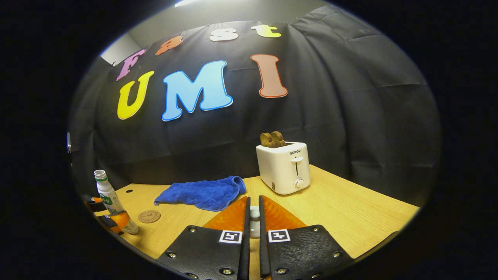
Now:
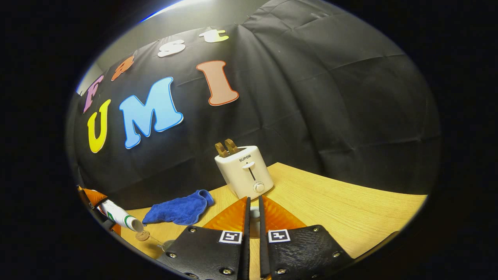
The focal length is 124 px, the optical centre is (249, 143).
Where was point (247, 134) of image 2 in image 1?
[289, 131]
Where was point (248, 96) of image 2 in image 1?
[295, 95]
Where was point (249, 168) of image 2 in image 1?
[296, 163]
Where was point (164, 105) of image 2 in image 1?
[214, 86]
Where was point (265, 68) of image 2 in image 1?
[316, 72]
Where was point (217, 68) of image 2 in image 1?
[270, 62]
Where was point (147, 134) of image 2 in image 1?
[190, 110]
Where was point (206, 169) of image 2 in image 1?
[244, 157]
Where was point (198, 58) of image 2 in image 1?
[251, 49]
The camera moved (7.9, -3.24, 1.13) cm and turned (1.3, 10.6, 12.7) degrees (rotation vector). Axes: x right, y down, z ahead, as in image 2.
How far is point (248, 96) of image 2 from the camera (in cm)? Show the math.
Match in image 1: (295, 95)
Lens distortion: too large to triangulate
Depth by eye: about 63.1 cm
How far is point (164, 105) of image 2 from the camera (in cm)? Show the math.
Match in image 1: (214, 86)
Lens distortion: too large to triangulate
Depth by eye: about 45.5 cm
